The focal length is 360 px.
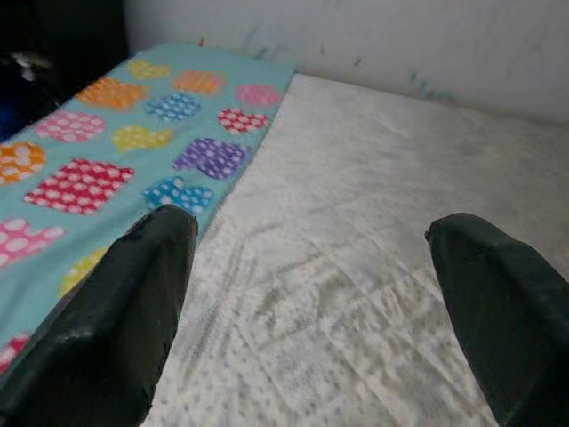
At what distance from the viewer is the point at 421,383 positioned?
45.6 centimetres

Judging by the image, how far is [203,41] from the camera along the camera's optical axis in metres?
1.215

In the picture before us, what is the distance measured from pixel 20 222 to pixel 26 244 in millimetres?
52

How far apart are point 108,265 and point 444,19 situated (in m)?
1.241

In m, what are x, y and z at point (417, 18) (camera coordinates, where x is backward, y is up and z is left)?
(-1.062, 0.570, -0.390)

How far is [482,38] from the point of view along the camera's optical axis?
3.488ft

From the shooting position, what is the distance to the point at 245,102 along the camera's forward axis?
0.967 metres

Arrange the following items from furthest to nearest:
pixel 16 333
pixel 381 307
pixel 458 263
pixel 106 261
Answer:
pixel 381 307
pixel 16 333
pixel 458 263
pixel 106 261

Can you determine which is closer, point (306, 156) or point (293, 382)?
point (293, 382)

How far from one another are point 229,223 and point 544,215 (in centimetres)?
66.9

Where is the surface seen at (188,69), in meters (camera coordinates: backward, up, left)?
(-1.058, 0.416, 0.285)

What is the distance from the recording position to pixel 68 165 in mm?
677

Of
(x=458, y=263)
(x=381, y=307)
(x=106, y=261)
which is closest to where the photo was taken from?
(x=106, y=261)

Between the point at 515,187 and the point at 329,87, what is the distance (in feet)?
1.962

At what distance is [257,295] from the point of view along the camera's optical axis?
0.526 m

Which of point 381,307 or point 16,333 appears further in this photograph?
point 381,307

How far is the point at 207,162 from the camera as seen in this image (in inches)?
29.37

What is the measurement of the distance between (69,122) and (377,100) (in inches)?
33.03

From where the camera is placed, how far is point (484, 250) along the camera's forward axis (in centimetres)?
7.7

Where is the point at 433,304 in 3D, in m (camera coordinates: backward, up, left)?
(-0.552, -0.142, -0.226)

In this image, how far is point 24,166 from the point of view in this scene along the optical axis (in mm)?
654

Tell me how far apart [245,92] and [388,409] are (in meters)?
0.846

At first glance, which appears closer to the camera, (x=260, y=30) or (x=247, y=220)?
(x=247, y=220)
